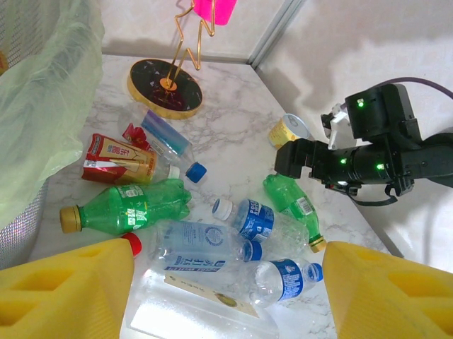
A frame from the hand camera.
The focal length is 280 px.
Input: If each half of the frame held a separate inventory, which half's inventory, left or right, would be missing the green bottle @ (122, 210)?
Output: right
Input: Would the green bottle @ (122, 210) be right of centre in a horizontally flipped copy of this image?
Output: yes
